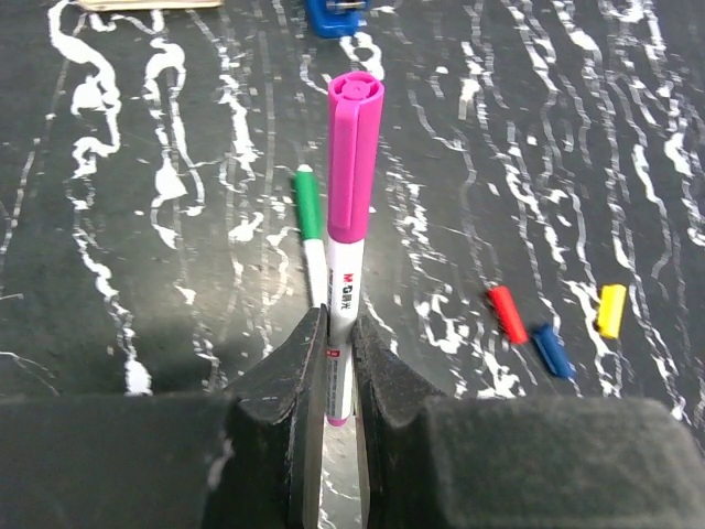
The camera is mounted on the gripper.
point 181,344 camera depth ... 231 millimetres
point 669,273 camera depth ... 371 millimetres
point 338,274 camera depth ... 125 millimetres
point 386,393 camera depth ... 80 millimetres
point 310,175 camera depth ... 258 millimetres
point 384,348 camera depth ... 109 millimetres
